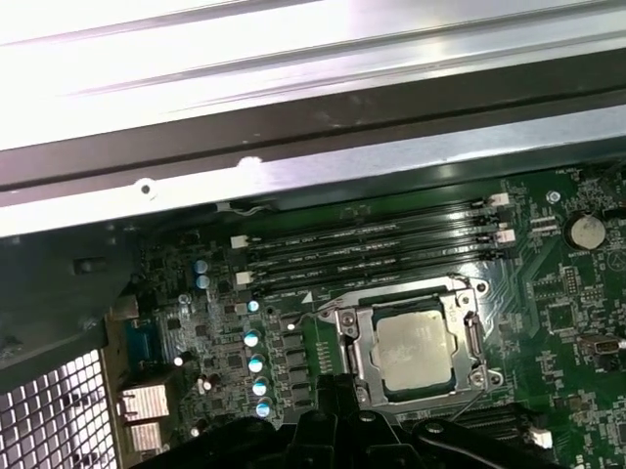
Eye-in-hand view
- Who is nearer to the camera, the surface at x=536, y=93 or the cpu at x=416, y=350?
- Between the surface at x=536, y=93 and the cpu at x=416, y=350, the lens is nearest to the surface at x=536, y=93.
